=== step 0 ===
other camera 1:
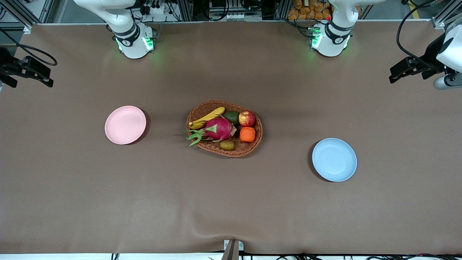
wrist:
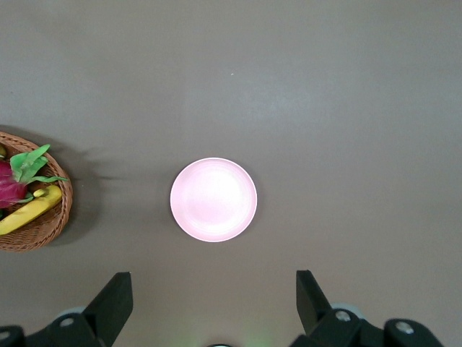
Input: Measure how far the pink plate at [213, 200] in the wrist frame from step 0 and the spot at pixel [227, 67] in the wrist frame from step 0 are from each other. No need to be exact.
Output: Roughly 300 mm.
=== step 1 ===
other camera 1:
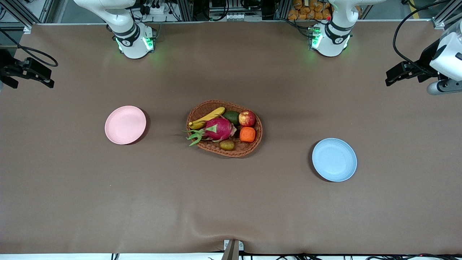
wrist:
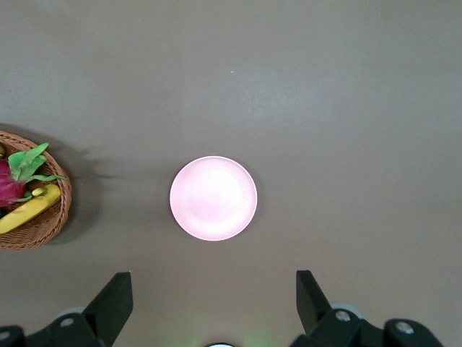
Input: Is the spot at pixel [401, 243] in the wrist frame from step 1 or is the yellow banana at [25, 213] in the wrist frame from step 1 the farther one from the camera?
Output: The spot at pixel [401, 243] in the wrist frame from step 1 is the more distant one.
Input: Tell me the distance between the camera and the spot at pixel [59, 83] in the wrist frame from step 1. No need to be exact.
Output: It's roughly 602 mm from the lens.
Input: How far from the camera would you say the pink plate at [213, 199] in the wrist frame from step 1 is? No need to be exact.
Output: Its depth is about 646 mm.
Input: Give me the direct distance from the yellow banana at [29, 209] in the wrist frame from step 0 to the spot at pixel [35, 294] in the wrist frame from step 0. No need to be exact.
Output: I get 247 mm.
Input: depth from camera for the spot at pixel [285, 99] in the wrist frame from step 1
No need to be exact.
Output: Estimated at 625 mm.
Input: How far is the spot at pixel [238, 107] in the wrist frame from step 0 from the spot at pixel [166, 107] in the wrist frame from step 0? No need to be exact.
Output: roughly 160 mm
